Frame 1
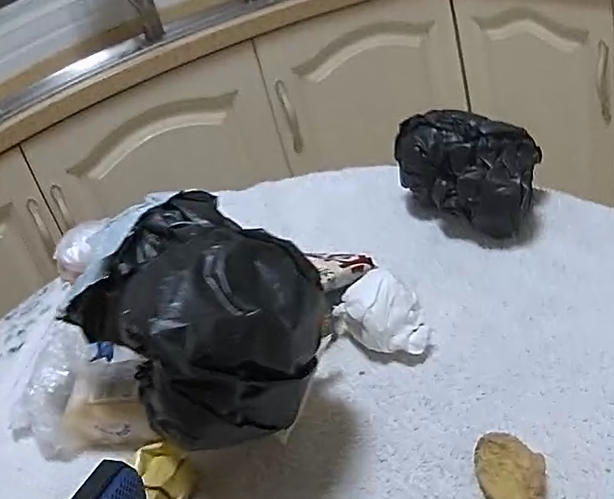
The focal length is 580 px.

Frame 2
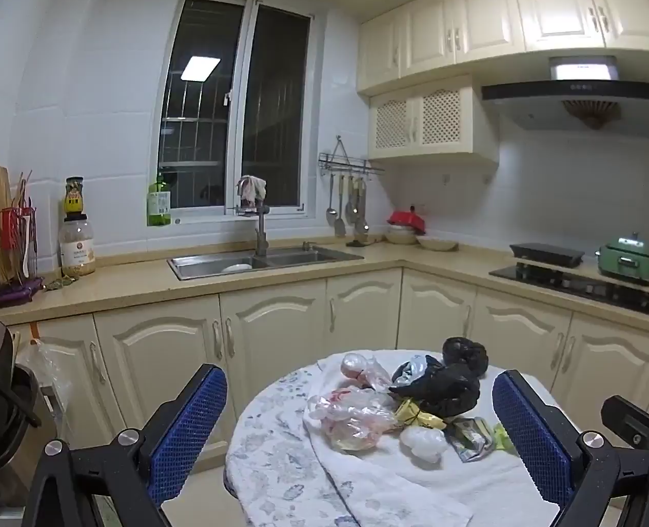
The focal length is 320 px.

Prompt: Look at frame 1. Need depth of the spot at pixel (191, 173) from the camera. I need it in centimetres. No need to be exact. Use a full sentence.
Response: The distance between the lens and the spot at pixel (191, 173) is 100 cm.

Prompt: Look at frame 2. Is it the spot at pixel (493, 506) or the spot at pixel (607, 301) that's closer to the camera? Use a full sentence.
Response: Between the spot at pixel (493, 506) and the spot at pixel (607, 301), the one closer to the camera is the spot at pixel (493, 506).

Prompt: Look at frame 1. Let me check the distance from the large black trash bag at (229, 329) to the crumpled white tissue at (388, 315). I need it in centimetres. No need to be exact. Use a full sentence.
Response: distance from the large black trash bag at (229, 329) to the crumpled white tissue at (388, 315) is roughly 12 cm

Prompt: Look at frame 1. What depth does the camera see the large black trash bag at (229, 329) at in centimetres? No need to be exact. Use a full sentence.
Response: The range from the camera to the large black trash bag at (229, 329) is 18 cm.

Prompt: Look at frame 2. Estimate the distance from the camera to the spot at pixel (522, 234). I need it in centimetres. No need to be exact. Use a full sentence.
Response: In camera coordinates, the spot at pixel (522, 234) has a depth of 159 cm.

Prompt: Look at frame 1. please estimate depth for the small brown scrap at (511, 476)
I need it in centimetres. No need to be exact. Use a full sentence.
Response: From where the picture was taken, the small brown scrap at (511, 476) is about 19 cm away.

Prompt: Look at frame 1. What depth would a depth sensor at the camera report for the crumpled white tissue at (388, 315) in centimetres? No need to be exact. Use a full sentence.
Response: Measured from the camera, the crumpled white tissue at (388, 315) is 28 cm away.

